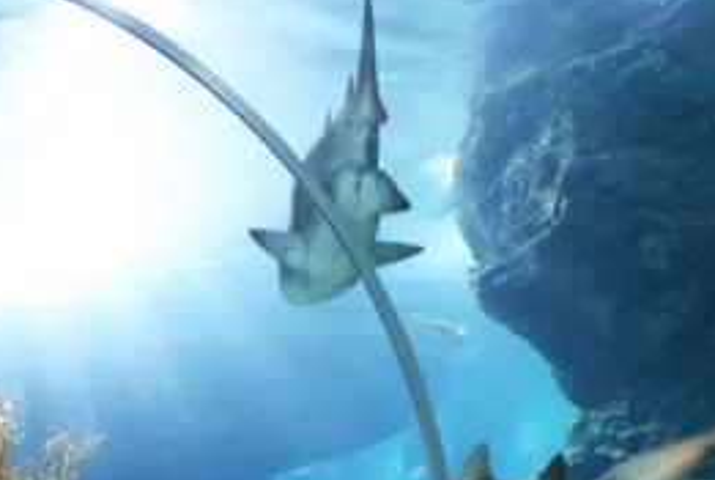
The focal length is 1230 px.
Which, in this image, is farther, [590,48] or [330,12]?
[590,48]

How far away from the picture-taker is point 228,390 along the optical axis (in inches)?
1579

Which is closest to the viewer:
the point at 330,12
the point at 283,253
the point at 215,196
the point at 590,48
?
the point at 283,253

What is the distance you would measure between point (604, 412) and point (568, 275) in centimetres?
173

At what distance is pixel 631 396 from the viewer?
49.2 ft

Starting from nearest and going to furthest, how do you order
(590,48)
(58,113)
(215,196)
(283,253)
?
(283,253) → (58,113) → (590,48) → (215,196)

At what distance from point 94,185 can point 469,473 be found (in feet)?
43.1

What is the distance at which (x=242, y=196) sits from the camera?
22503 millimetres

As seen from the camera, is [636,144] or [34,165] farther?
[636,144]

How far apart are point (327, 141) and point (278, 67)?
27.1 ft

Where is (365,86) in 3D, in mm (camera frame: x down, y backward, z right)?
(-768, -6357, 33)

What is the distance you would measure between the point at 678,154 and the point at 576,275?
178 centimetres

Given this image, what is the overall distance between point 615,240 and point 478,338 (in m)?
44.5

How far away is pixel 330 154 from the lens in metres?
6.50

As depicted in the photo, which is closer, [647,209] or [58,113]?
[58,113]

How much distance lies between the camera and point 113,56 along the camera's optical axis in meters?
10.7

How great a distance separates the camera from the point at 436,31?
51.3 ft

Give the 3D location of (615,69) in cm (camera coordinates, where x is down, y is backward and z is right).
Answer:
(-202, -1553, 308)

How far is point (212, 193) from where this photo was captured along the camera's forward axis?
865 inches

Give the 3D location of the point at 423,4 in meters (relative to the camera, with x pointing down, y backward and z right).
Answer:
(-2.68, -14.61, 0.73)

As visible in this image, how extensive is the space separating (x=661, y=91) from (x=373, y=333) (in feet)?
91.2

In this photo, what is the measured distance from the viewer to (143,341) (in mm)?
37185

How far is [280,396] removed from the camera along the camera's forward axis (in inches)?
1623
